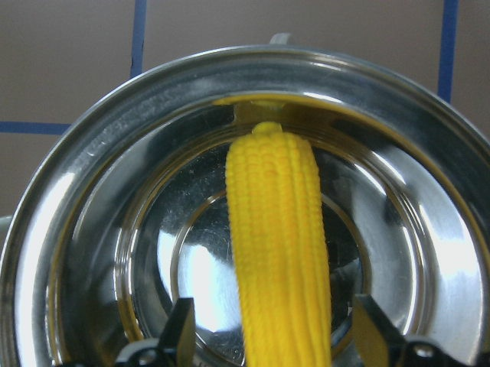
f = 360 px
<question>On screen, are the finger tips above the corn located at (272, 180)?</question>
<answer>no</answer>
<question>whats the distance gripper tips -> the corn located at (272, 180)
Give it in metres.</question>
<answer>0.069 metres</answer>
